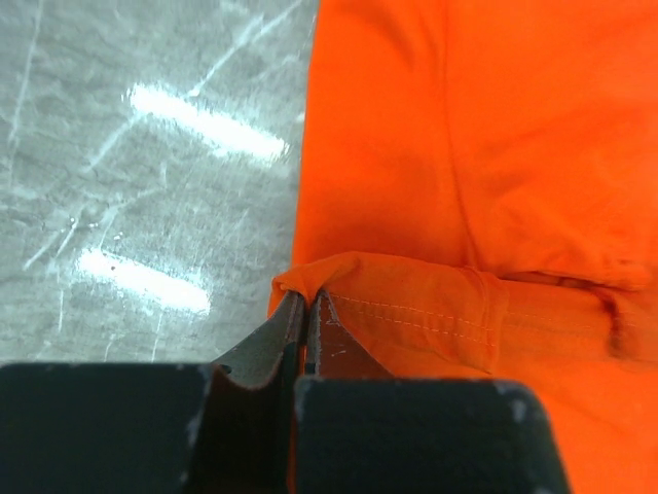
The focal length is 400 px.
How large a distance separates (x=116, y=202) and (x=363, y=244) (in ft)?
0.399

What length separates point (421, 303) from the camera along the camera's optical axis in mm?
186

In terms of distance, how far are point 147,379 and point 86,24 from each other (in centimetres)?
20.6

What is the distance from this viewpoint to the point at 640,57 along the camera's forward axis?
0.658 ft

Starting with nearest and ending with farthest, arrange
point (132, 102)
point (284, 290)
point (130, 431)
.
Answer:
point (130, 431) < point (284, 290) < point (132, 102)

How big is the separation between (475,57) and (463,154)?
0.155 ft

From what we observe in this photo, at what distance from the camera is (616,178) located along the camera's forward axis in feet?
0.684

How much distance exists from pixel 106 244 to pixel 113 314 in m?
0.035

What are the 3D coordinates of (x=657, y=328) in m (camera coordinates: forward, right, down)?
(0.206, 0.171, 0.041)

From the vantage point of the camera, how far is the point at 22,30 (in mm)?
176

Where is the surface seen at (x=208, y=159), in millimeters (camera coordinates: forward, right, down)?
(195, -58, -44)

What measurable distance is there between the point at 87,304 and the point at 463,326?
183 millimetres

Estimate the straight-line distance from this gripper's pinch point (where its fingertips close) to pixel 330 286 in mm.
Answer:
24

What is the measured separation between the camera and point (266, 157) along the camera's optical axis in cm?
19.8

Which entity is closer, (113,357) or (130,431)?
(130,431)

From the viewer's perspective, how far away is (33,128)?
7.19 inches

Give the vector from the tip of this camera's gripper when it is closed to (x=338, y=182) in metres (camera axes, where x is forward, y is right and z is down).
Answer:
(0.049, 0.011, -0.051)

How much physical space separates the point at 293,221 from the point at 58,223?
11.2 centimetres

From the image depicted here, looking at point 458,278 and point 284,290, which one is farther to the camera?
point 458,278

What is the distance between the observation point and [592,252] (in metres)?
0.202

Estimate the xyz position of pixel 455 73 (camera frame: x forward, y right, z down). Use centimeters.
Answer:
(19.5, 6.3, -8.6)

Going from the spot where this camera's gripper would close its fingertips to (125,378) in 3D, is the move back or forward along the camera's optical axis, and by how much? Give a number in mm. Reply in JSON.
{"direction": "back", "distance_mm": 116}

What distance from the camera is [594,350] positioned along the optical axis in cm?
20.9

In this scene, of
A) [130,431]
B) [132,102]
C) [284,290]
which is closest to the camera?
[130,431]

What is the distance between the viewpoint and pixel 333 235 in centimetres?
20.2

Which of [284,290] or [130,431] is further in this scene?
[284,290]

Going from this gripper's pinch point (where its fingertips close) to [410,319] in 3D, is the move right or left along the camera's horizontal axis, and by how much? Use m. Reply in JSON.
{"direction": "right", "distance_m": 0.044}
